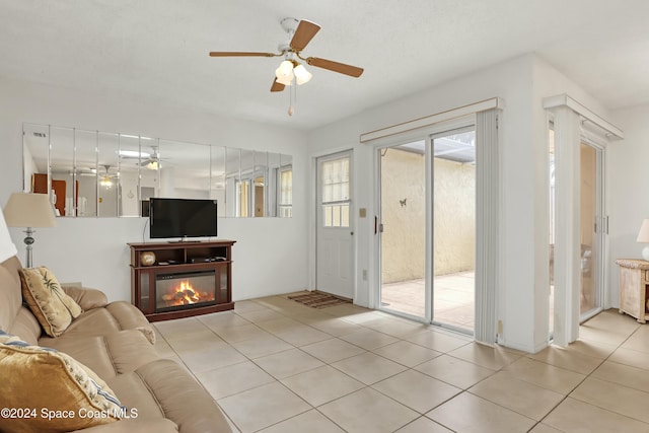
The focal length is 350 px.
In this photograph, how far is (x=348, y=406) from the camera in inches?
86.6

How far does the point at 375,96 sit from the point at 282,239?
2.57 m

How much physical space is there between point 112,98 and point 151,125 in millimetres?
492

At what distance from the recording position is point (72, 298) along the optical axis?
284cm

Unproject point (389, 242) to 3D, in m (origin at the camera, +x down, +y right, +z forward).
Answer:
(0.40, 0.98, 5.21)

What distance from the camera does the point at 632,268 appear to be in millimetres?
4109

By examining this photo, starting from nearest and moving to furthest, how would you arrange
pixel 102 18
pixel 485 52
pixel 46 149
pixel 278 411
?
1. pixel 278 411
2. pixel 102 18
3. pixel 485 52
4. pixel 46 149

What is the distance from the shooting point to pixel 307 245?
5.78 m

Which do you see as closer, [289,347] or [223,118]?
[289,347]

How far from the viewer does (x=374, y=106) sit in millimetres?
4551

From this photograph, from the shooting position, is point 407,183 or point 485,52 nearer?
point 485,52

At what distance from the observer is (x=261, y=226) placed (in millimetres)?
5266

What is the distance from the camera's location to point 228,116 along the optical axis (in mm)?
4930

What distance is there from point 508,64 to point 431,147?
108cm

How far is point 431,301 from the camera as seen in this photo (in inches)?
156

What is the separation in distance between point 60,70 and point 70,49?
0.55 meters

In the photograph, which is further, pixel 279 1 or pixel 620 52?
pixel 620 52

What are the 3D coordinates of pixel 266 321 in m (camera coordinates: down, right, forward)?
(1.22, -0.68, 4.01)

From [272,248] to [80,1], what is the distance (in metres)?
3.70

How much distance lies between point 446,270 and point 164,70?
543 cm

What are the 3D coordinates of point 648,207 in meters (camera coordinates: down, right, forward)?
(-0.12, 4.08, 4.37)

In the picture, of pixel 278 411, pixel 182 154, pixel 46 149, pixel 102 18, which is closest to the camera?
pixel 278 411

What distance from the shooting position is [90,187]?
3.96 meters
